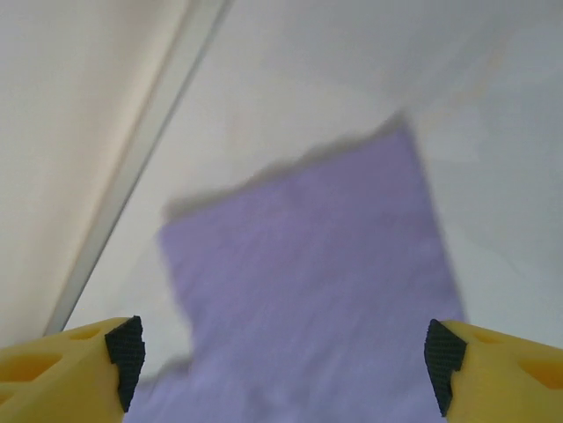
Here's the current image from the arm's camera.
**Need depth of the spot at pixel (300,234) from the camera. Answer in cm. Answer in a sentence.**
The spot at pixel (300,234) has a depth from the camera of 19.7 cm.

**Report the depth value at the spot at pixel (237,30). Answer in cm. Answer in a sentence.**
Looking through the camera, the spot at pixel (237,30) is about 19.0 cm away.

**The spot at pixel (426,374) is how far from the camera? Answer in cm. Answer in a sentence.**
The spot at pixel (426,374) is at a depth of 17.6 cm.

**Distance of the spot at pixel (300,234) relative to the spot at pixel (237,30)? Answer in cm. Answer in a sentence.**
A straight line from the spot at pixel (237,30) to the spot at pixel (300,234) would be 11.9 cm long.

**At what distance from the camera does the spot at pixel (221,359) appear? Answer in cm. Answer in a sentence.**
In camera coordinates, the spot at pixel (221,359) has a depth of 26.0 cm.

**Estimate the camera's range to the spot at pixel (370,264). Answer in cm. Answer in a sentence.**
Along the camera's viewing axis, the spot at pixel (370,264) is 17.8 cm out.

